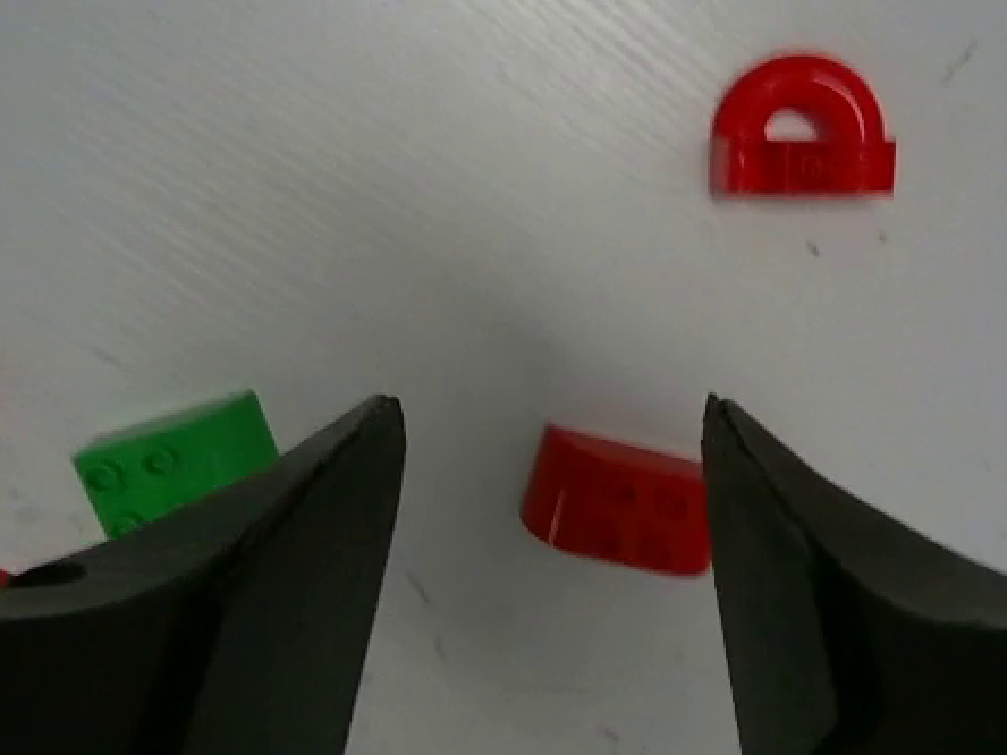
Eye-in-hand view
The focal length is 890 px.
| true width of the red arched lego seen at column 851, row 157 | 47 mm |
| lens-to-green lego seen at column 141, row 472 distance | 247 mm |
